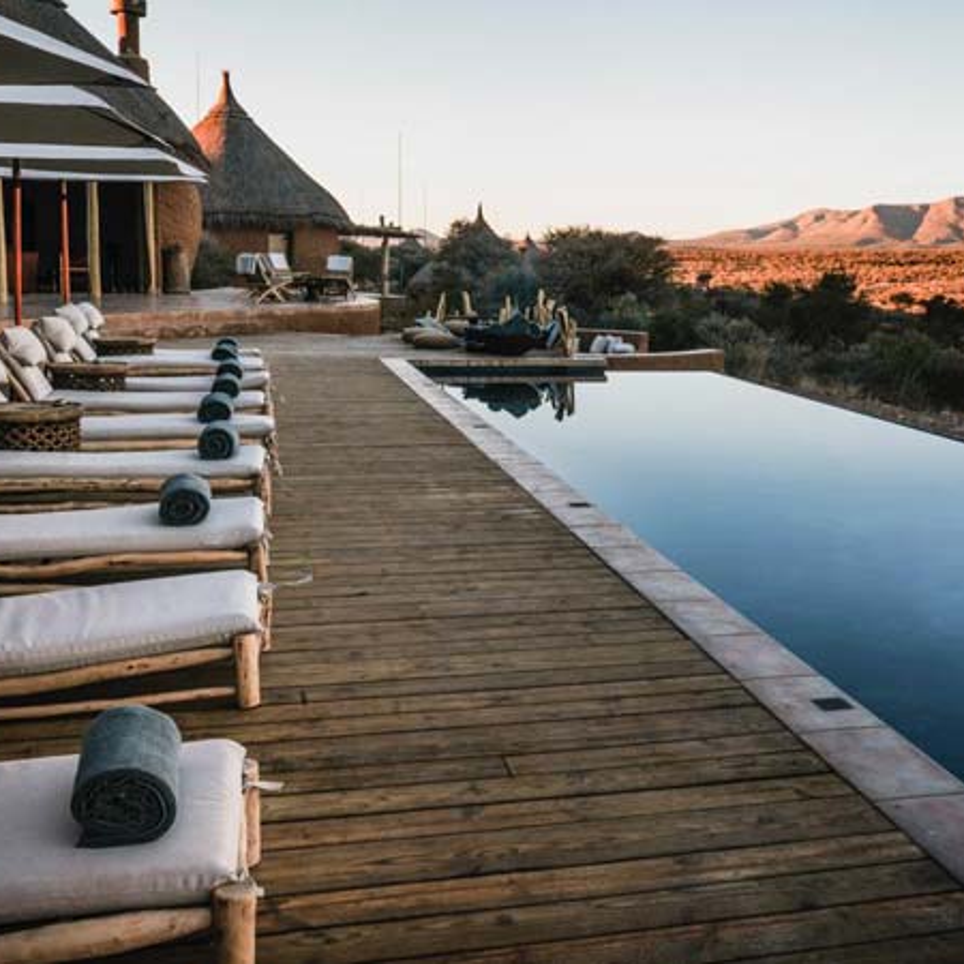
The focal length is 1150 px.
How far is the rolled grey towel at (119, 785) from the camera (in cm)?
206.4
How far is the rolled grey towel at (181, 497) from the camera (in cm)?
421.1
